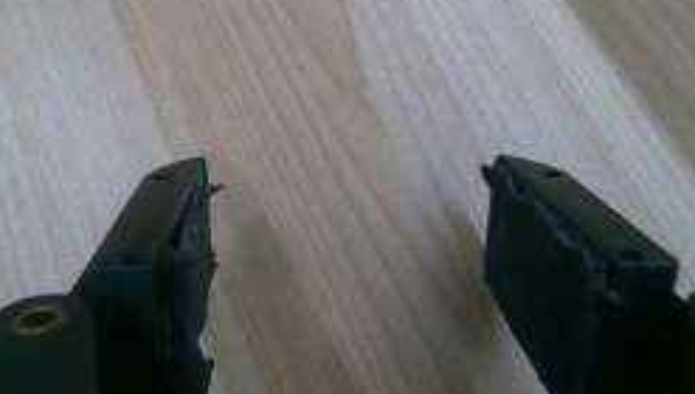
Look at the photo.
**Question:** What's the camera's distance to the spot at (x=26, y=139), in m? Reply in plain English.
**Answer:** The spot at (x=26, y=139) appears at a camera distance of 0.117 metres.

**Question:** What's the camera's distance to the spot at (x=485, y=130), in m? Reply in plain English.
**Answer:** The spot at (x=485, y=130) appears at a camera distance of 0.120 metres.

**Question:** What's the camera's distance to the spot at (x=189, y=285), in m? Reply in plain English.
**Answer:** The spot at (x=189, y=285) appears at a camera distance of 0.072 metres.

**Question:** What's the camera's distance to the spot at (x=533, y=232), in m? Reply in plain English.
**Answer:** The spot at (x=533, y=232) appears at a camera distance of 0.081 metres.

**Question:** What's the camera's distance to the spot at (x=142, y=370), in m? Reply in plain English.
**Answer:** The spot at (x=142, y=370) appears at a camera distance of 0.066 metres.

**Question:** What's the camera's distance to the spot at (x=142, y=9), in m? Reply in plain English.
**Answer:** The spot at (x=142, y=9) appears at a camera distance of 0.126 metres.

